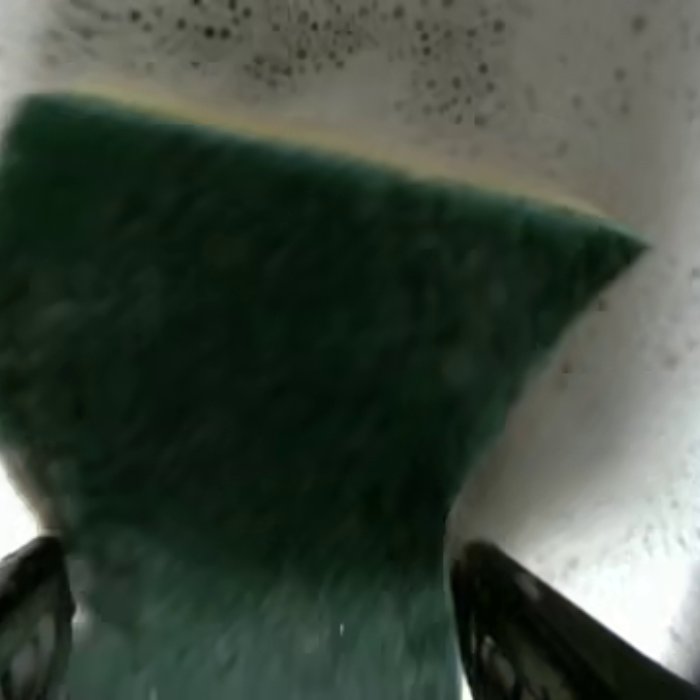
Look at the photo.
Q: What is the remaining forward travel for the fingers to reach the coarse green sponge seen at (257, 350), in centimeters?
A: About 0.6 cm
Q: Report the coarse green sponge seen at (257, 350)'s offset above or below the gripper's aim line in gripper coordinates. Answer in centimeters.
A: 3.5 cm up
